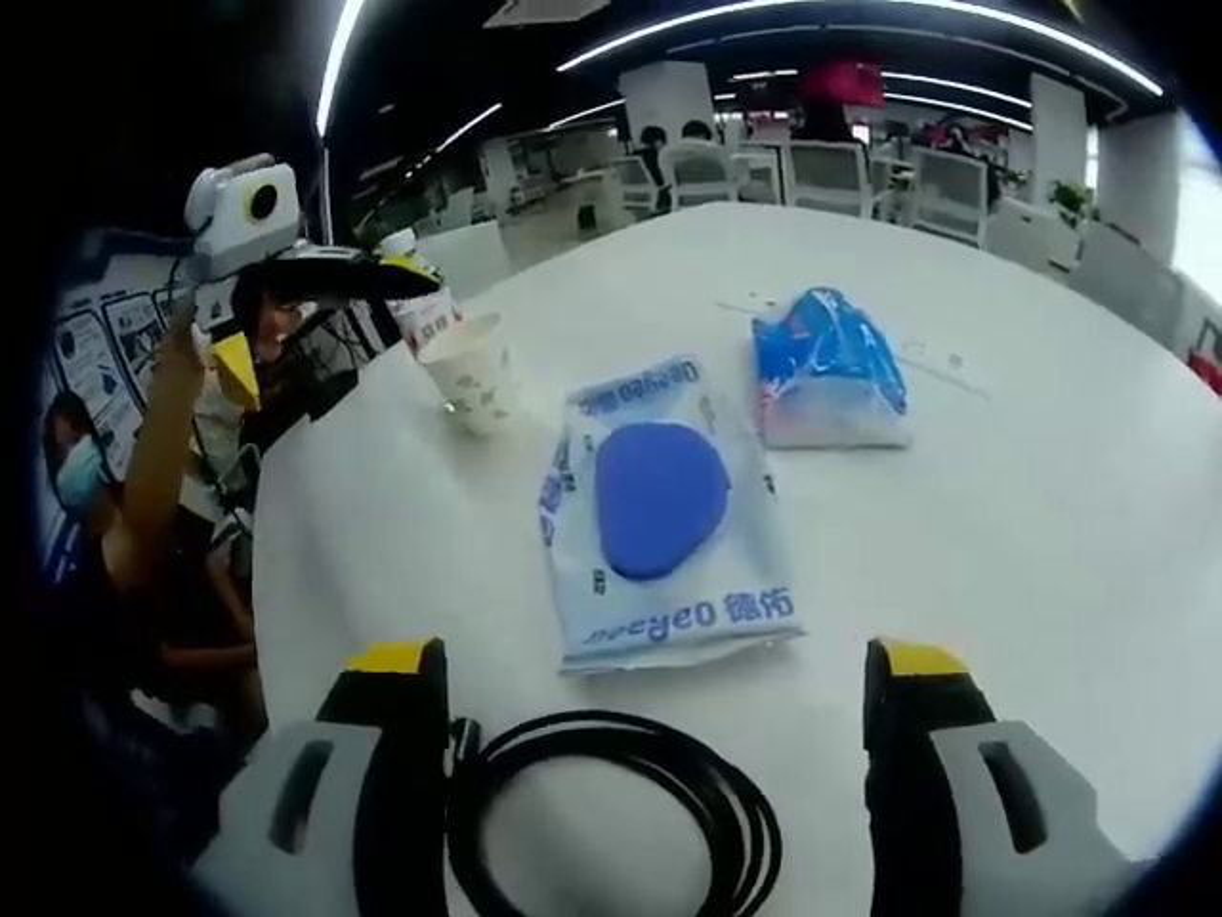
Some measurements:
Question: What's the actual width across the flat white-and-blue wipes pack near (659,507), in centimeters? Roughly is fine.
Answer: 13 cm

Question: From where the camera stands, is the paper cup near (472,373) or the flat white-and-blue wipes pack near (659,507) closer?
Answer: the flat white-and-blue wipes pack

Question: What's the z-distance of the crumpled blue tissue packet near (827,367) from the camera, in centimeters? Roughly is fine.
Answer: 21 cm

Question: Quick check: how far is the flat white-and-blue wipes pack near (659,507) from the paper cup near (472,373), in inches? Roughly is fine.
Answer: 7 in

